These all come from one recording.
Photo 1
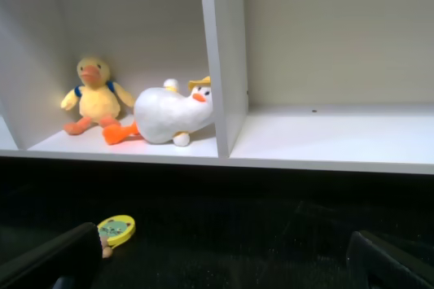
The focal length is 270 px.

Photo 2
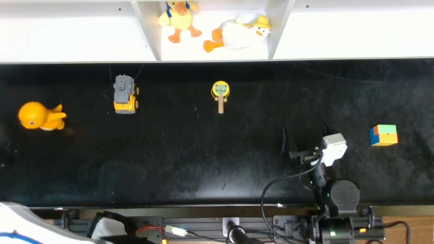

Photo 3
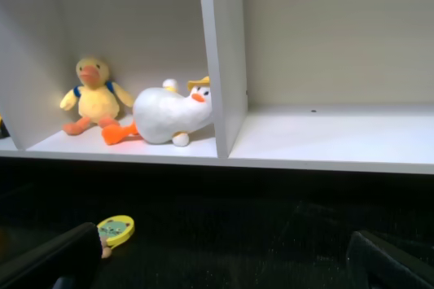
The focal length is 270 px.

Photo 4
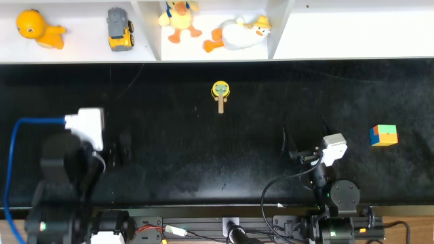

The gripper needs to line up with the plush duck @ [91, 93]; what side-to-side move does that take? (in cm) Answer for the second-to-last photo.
Left by 23.1 centimeters
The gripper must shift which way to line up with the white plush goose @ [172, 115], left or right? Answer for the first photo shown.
Left
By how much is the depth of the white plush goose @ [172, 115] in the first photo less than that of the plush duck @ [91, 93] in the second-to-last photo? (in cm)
10.3 centimeters
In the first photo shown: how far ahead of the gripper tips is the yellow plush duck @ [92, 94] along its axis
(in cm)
Around 34.8 centimeters
